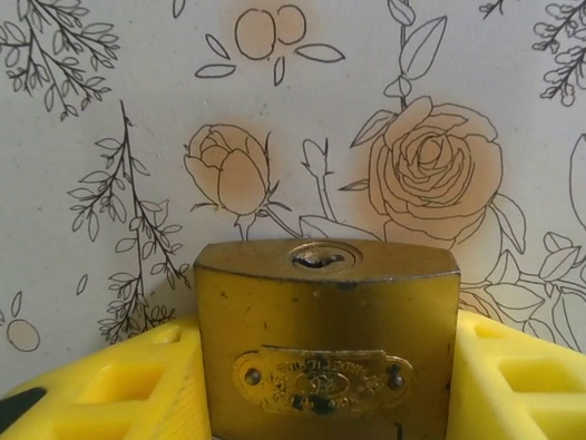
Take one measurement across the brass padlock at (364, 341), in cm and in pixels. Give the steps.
True span ≈ 4.6 cm
Opposite edges: (202, 341), (453, 341)
Apparent span = 453 - 202 = 251 px
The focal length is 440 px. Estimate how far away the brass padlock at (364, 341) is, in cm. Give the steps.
Distance from the camera = focal length · true span / apparent span = 440 · 4.6 / 251 = 8.1 cm
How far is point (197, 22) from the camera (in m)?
0.079
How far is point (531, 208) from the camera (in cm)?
8.5
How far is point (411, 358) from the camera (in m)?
0.077
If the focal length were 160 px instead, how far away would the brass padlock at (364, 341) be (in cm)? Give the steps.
Distance from the camera = focal length · true span / apparent span = 160 · 4.6 / 251 = 2.9 cm
